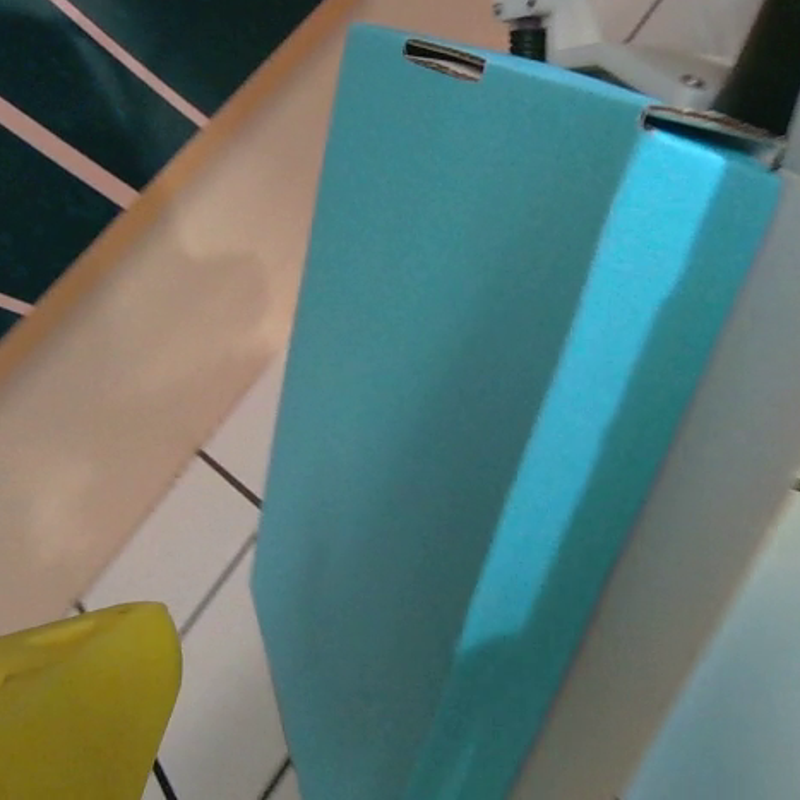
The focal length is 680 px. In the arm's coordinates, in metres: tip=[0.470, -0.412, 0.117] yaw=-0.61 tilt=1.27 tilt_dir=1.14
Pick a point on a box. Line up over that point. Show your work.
Box: pixel (451, 408)
Going straight down, the gripper lands at: (731, 797)
Offset right in the image ≈ -0.012 m
Offset up in the image ≈ 0.049 m
Image right, in the arm's axes = (cos(yaw), sin(yaw)) = (cos(-0.61), sin(-0.61)) = (0.820, -0.573)
Image up, in the arm's axes = (-sin(yaw), cos(yaw)) = (0.573, 0.820)
Move = offset right × image right + offset up × image up = -0.012 × (0.820, -0.573) + 0.049 × (0.573, 0.820) = (0.018, 0.047) m
Goal = tip + move = (0.470, -0.412) + (0.018, 0.047) = (0.488, -0.365) m
Distance to move = √(0.018² + 0.047²) = 0.050 m
Already lined up (within 0.02 m)? 0.050 ≥ 0.02, so no
